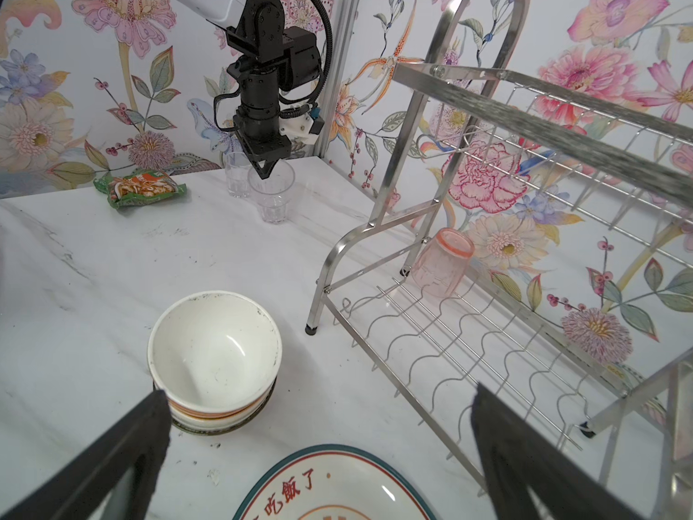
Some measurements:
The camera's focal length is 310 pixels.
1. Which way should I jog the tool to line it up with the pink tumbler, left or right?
right
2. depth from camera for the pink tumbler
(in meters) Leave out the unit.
0.447
